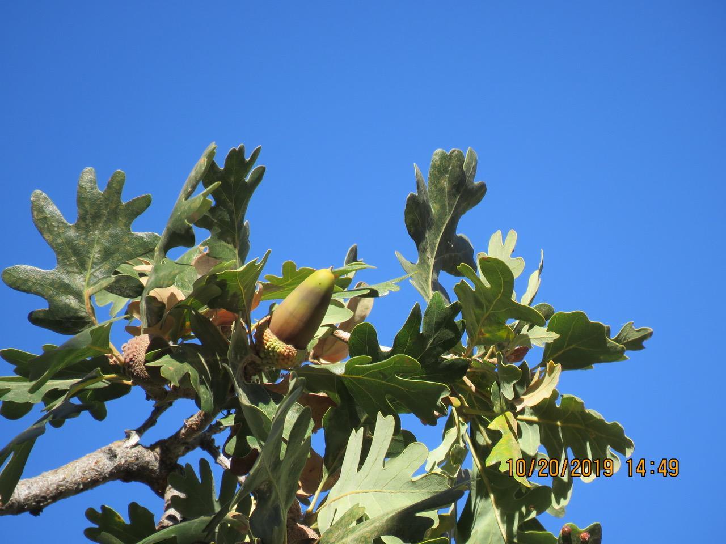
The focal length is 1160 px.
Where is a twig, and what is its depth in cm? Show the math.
Location: (146, 424)
Edge pixels: (127, 443), (170, 402)
Size in pixels = √((170 - 127)² + (443 - 402)²) = 59 px
Real size ≈ 2.1 cm
Depth = focal length × real size / size in pixels = 1160 × 2.1 / 59 = 41.3 cm
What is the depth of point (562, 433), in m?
0.397
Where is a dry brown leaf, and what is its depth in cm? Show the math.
Location: (310, 475)
Edge pixels: (304, 496), (316, 452)
Size in pixels = √((316 - 304)² + (496 - 452)²) = 46 px
Real size ≈ 1.6 cm
Depth = focal length × real size / size in pixels = 1160 × 1.6 / 46 = 40.3 cm
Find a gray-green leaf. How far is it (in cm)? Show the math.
Location: (440, 219)
Edge pixels: (426, 300), (455, 149)
Size in pixels = √((455 - 426)² + (300 - 149)²) = 154 px
Real size ≈ 5.8 cm
Depth = focal length × real size / size in pixels = 1160 × 5.8 / 154 = 43.7 cm
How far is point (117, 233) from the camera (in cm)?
37.6
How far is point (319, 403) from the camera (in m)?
0.391
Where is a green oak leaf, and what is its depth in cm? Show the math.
Location: (180, 228)
Edge pixels: (142, 324), (213, 144)
Size in pixels = √((213 - 142)² + (324 - 144)²) = 193 px
Real size ≈ 6.0 cm
Depth = focal length × real size / size in pixels = 1160 × 6.0 / 193 = 36.1 cm
